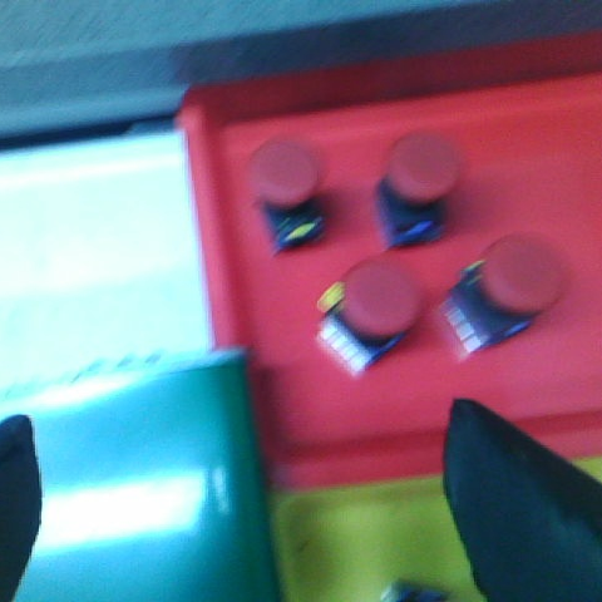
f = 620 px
Of the left or right border of the picture, which does the red tray at (553, 147) sit away from? Return JSON.
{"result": "left"}
Would taping a card over the left half of the image leave the red tray at (553, 147) mostly uncovered? Return JSON.
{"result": "yes"}
